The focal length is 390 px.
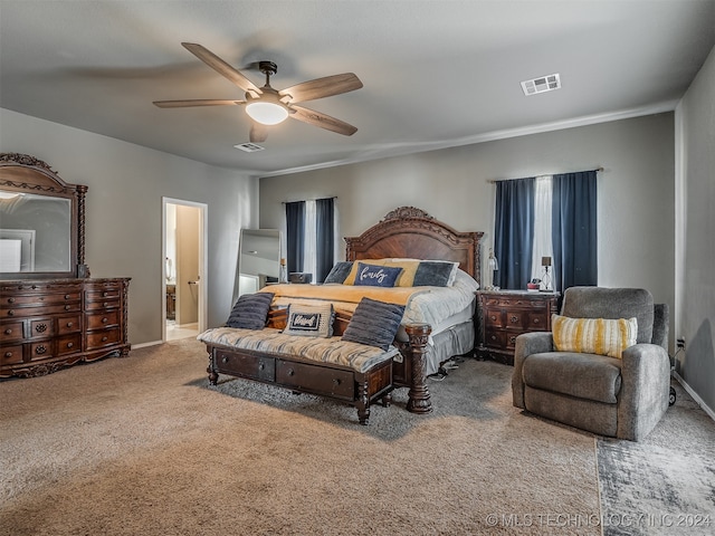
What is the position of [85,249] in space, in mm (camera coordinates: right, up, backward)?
(-3354, 227, -4840)

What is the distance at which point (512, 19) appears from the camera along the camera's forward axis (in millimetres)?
2602

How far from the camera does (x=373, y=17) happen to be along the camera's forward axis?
8.45ft

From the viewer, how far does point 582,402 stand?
2.58 m

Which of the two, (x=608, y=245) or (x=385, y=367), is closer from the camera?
(x=385, y=367)

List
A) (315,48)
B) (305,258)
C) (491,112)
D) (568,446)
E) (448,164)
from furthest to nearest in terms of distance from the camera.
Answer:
(305,258)
(448,164)
(491,112)
(315,48)
(568,446)

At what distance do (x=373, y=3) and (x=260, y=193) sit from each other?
5.33 metres

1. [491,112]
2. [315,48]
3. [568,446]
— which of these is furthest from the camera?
[491,112]

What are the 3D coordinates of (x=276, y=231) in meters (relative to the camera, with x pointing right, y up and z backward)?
(-1.45, 0.65, -7.01)

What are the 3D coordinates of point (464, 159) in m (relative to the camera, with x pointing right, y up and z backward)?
(1.45, 1.48, -5.34)

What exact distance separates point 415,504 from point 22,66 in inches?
171

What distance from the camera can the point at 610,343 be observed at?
9.14ft

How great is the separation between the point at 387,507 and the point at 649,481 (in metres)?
1.38

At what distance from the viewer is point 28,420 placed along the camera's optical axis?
284 cm

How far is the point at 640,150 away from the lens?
424cm

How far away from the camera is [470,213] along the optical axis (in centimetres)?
528

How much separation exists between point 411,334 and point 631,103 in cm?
338

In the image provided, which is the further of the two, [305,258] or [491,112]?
[305,258]

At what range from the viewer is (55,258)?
4.52 m

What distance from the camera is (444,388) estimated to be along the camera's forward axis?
141 inches

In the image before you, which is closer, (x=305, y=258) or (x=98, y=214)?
(x=98, y=214)

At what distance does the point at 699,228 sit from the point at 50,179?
647 cm

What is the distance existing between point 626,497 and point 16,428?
12.3ft
